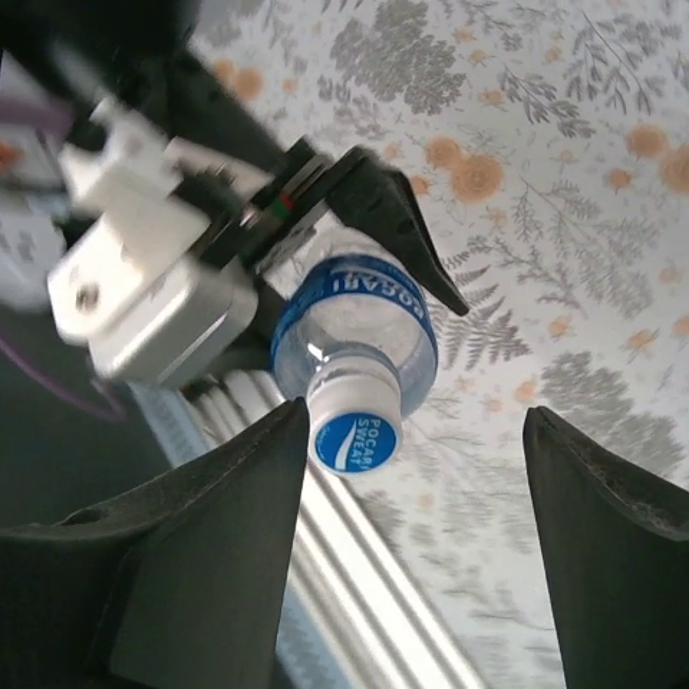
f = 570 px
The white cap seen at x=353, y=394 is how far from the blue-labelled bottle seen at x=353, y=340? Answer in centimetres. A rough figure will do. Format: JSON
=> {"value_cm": 3}
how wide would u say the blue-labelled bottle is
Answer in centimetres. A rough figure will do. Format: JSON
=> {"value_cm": 6}
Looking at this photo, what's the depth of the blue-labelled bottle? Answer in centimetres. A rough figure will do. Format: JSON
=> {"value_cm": 20}
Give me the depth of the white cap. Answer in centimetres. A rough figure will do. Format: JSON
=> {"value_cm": 17}
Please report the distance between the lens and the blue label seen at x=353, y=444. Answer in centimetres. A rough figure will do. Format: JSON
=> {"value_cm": 17}
